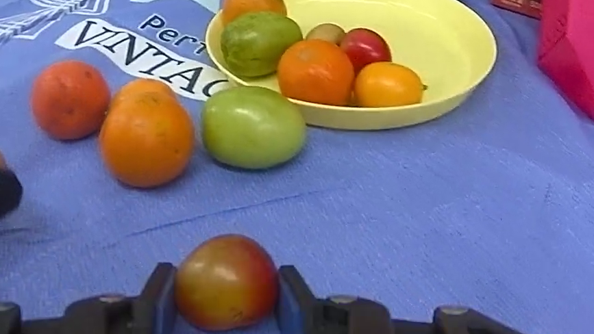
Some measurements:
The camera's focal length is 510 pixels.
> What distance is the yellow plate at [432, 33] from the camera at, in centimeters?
32.9 cm
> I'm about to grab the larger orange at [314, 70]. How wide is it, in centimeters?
4.0 cm
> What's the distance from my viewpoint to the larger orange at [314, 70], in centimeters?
24.9 cm
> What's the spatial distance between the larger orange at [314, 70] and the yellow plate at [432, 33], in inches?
5.3 in
